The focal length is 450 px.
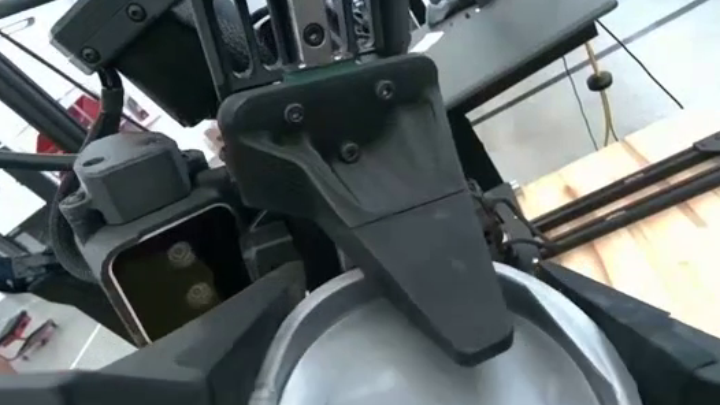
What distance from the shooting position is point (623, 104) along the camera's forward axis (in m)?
2.010

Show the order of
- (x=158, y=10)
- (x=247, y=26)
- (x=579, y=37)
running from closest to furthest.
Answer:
(x=247, y=26) → (x=158, y=10) → (x=579, y=37)

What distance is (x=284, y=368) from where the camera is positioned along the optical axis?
0.264 ft

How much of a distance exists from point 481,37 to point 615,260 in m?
0.723

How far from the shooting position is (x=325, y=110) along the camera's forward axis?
11.3 cm

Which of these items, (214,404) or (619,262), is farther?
(619,262)

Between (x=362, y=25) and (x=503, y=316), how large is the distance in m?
0.093

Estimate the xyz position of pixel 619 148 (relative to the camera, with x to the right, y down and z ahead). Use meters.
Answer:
(0.440, -0.092, 0.728)

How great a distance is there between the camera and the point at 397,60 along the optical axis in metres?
0.115

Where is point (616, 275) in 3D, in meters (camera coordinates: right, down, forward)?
(0.341, 0.097, 0.571)

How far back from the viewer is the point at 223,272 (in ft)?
0.527

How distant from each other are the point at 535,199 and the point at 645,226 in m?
0.193

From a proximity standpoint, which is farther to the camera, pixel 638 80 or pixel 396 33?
pixel 638 80

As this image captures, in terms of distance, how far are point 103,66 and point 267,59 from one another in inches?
3.38

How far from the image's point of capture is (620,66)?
2.234 metres

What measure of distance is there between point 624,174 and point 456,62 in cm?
53.4

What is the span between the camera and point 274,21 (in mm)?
117

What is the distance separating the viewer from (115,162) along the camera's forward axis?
0.470 feet

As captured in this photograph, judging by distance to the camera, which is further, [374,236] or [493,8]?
[493,8]

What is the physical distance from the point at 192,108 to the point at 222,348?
0.473 ft

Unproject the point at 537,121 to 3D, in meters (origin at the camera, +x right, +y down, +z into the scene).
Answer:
(0.901, -0.413, 2.206)

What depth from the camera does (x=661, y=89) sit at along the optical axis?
1.937m

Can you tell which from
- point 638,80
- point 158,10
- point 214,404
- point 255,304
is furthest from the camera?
point 638,80
